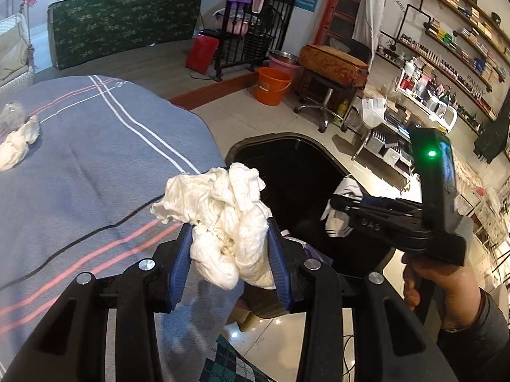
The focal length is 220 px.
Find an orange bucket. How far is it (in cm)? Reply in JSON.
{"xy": [272, 87], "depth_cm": 162.2}
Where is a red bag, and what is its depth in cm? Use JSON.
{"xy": [203, 51], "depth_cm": 156.5}
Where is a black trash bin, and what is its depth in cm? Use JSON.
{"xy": [301, 150], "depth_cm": 40.9}
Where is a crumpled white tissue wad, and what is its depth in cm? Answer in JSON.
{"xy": [226, 214], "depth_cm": 11.0}
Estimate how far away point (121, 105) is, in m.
0.309
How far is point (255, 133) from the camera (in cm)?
141.8
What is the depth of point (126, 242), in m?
0.157
